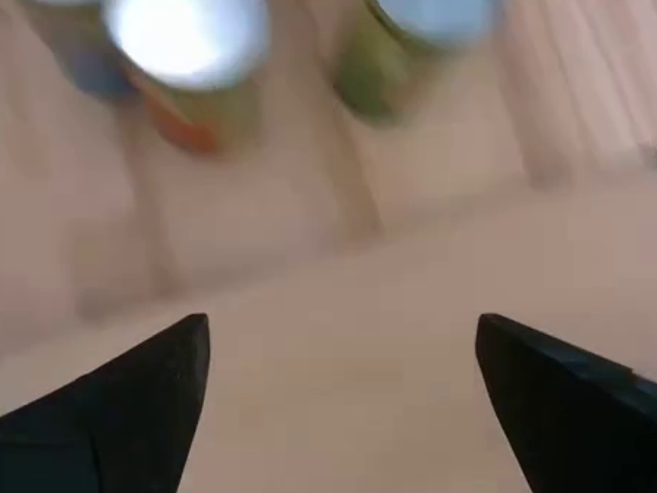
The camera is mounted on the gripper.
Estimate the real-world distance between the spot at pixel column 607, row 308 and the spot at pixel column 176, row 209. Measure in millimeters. 254 mm
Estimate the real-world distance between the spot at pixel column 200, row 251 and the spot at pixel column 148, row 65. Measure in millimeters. 119 mm
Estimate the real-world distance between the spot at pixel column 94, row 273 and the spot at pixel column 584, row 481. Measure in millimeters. 266 mm
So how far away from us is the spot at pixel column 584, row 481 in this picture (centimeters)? 7 cm
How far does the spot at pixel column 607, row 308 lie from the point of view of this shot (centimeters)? 27 cm
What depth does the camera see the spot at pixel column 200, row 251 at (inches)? 11 in
